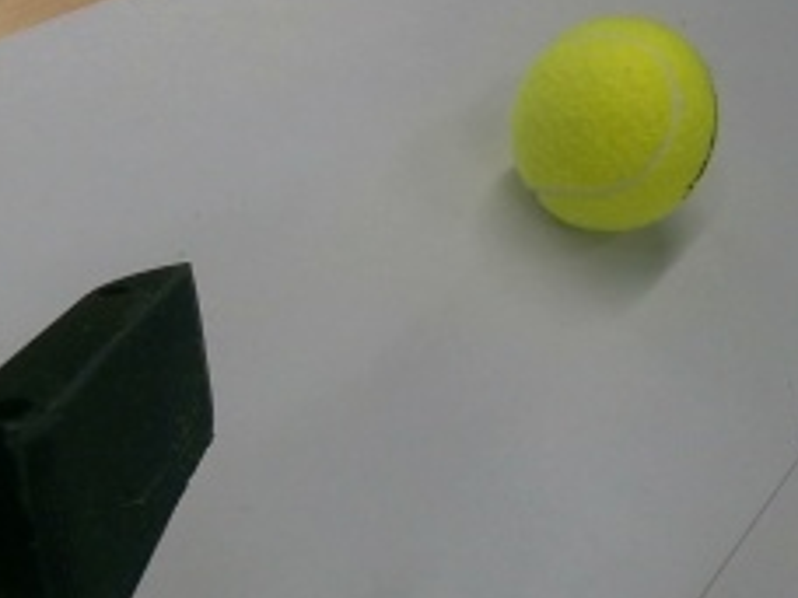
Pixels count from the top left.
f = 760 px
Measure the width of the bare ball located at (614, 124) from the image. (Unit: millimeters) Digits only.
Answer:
62
